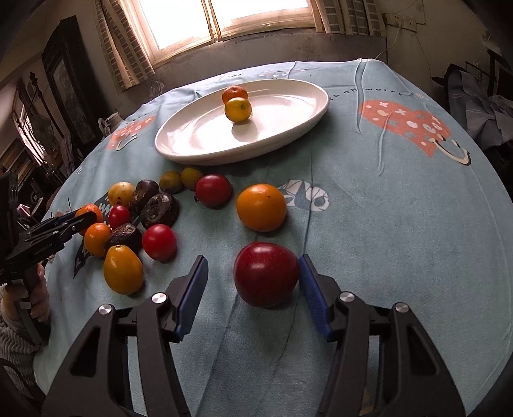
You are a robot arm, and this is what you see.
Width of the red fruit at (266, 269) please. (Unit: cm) 3.5 centimetres.
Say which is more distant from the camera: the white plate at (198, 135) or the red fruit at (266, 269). The white plate.
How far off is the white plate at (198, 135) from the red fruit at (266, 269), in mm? 248 millimetres.
